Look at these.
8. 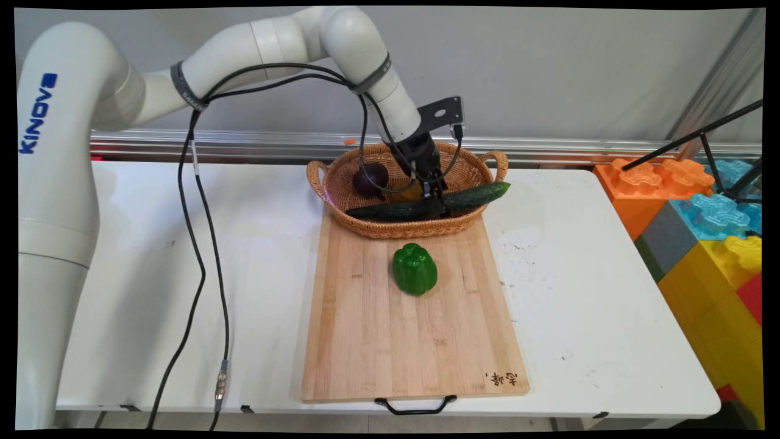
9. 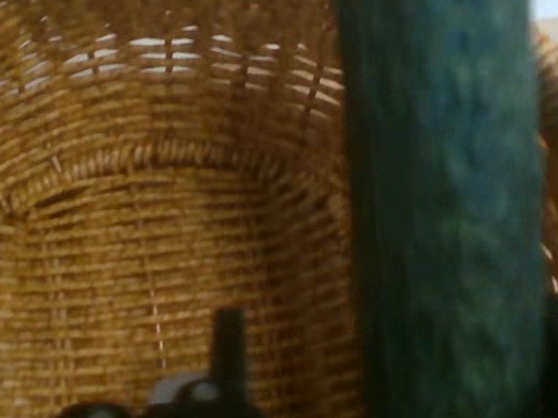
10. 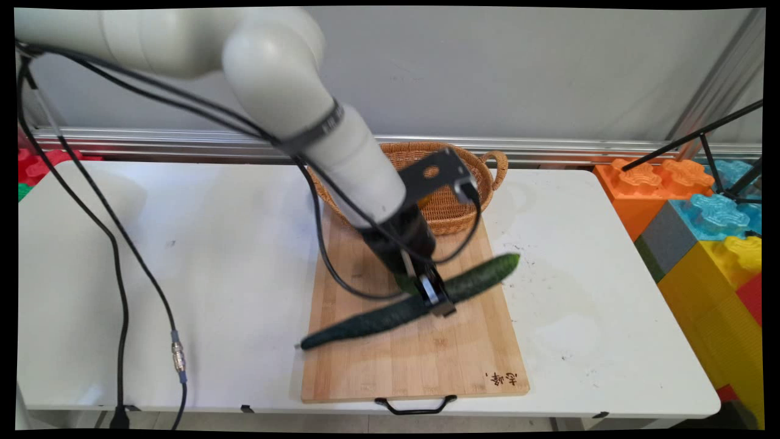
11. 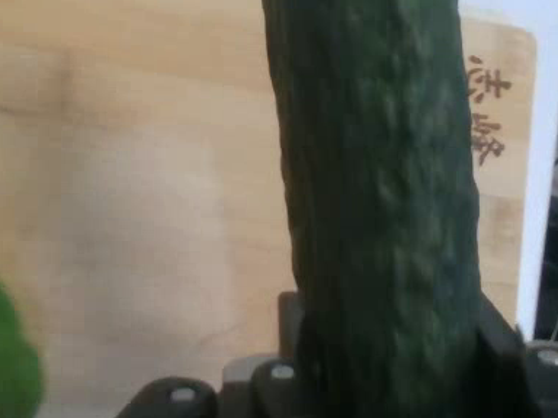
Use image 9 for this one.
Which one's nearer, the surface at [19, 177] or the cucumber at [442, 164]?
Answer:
The cucumber at [442, 164].
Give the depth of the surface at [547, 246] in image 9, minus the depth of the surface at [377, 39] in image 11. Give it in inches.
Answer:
3.4 in.
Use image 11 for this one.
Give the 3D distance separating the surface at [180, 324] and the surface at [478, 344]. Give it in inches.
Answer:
6.8 in.
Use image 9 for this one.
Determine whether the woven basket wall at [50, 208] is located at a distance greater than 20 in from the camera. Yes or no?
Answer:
No.
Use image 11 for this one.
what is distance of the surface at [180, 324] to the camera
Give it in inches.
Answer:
12.1 in.
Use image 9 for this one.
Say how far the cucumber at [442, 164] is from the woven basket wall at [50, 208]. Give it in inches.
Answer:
5.8 in.
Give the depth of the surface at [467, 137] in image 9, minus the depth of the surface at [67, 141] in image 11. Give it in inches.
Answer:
-6.5 in.
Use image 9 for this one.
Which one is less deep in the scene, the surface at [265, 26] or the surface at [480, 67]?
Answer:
The surface at [480, 67].
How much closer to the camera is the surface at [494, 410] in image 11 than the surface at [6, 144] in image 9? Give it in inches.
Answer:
4.1 in.
